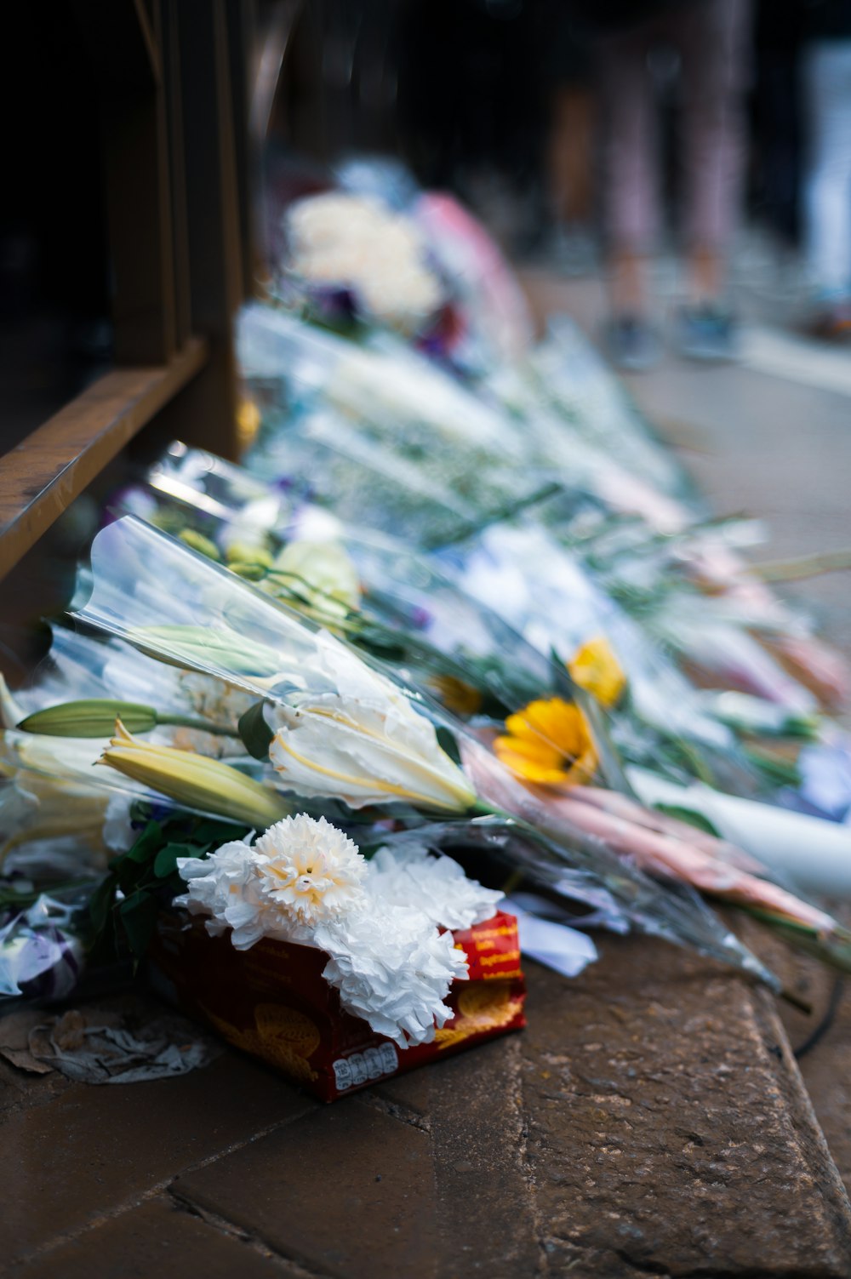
The span of the red cardboard box along its longest direction is 20 cm.
The span of the yellow lily bud at (195, 779) along its longest direction is 10 cm.
Edge to edge, the white lily at (362, 743) spans 7 cm.
